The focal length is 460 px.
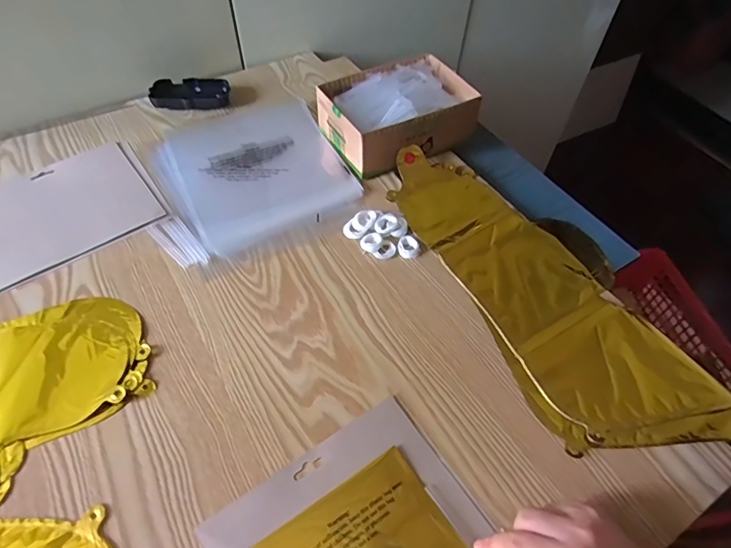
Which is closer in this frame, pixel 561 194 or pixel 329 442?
pixel 329 442

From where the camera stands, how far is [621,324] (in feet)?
1.600

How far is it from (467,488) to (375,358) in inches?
5.56

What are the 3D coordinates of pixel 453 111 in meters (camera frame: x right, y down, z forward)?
(0.112, -0.207, 0.594)

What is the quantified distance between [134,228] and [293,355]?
26.3 cm

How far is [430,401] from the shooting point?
43.4cm

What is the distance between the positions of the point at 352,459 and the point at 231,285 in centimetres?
22.7

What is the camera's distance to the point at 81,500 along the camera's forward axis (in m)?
0.376

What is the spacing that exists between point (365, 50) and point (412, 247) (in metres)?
0.750

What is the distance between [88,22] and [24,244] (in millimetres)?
348

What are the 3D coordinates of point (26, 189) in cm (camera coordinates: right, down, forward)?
(-42.7, -10.6, 58.4)

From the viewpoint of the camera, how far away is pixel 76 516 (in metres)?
0.368

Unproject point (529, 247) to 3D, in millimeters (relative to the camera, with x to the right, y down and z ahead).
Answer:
(194, -31, 548)

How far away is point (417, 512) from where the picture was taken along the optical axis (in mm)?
372

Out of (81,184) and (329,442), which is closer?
(329,442)

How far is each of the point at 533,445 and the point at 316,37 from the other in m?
1.010

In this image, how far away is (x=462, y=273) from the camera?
20.75 inches

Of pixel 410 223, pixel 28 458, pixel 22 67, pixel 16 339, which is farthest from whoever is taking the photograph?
pixel 22 67

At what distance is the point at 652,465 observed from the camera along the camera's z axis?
404mm

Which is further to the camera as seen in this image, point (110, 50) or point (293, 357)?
point (110, 50)

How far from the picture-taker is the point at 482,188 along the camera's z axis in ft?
1.992

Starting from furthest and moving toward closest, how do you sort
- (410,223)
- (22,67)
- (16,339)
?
(22,67) → (410,223) → (16,339)

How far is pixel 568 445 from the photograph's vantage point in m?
0.412
